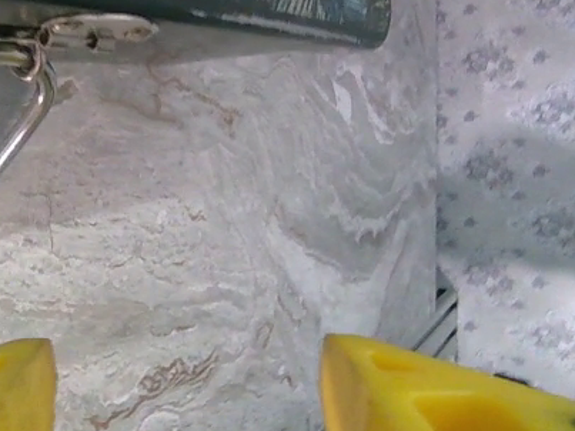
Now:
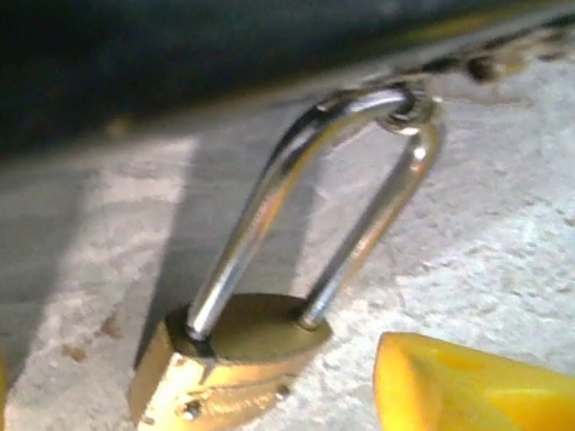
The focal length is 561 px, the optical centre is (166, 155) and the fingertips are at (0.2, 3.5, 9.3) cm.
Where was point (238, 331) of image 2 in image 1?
out of view
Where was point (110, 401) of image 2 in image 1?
out of view
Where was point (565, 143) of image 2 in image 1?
[201, 161]
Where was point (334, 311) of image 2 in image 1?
out of view
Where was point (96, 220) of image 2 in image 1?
out of view
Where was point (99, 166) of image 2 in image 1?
out of view
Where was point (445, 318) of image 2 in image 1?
[84, 264]
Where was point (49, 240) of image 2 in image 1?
out of view
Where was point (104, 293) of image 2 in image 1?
out of view
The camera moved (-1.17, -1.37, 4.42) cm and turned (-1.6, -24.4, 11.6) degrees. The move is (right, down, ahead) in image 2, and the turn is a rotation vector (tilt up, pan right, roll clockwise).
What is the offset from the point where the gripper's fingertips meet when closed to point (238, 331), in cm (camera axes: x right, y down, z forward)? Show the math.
Same point in image 1: out of view, so can't triangulate
Depth by eye ≈ 8.8 cm
Right of the camera = (x - centre x) · depth / focal length = (238 - 166) · 8.8 / 561 = 1.1 cm
Down from the camera = (y - centre y) · depth / focal length = (331 - 155) · 8.8 / 561 = 2.8 cm
From the fingertips = (right, down, depth) - fingertips = (1.1, 2.8, 8.8) - (0.2, 3.5, 9.3) = (0.9, -0.7, -0.5) cm
Between the fingers? yes
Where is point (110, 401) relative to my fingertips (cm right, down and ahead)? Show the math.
Same point in image 1: out of view, so can't triangulate
Depth by eye ≈ 10.4 cm
Right of the camera = (x - centre x) · depth / focal length = (110 - 166) · 10.4 / 561 = -1.0 cm
Down from the camera = (y - centre y) · depth / focal length = (401 - 155) · 10.4 / 561 = 4.6 cm
From the fingertips = (right, down, depth) - fingertips = (-1.0, 4.6, 10.4) - (0.2, 3.5, 9.3) = (-1.2, 1.1, 1.1) cm
Between the fingers? maybe
